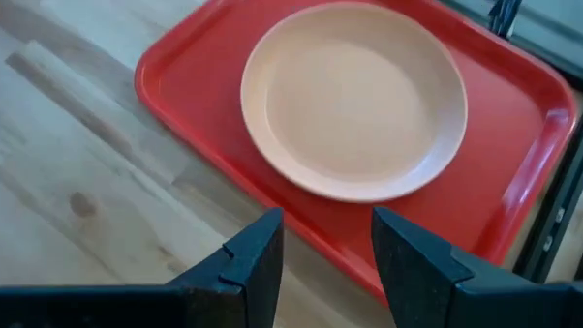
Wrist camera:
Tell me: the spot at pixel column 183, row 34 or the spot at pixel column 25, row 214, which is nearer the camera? the spot at pixel column 25, row 214
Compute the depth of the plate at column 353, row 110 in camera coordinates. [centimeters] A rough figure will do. roughly 37 centimetres
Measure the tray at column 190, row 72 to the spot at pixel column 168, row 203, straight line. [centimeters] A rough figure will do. roughly 17 centimetres
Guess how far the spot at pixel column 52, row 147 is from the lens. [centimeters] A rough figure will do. roughly 36 centimetres
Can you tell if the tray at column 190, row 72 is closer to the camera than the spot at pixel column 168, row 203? no
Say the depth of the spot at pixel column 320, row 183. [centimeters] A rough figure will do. roughly 32 centimetres
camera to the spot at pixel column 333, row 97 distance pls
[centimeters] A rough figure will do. roughly 38 centimetres
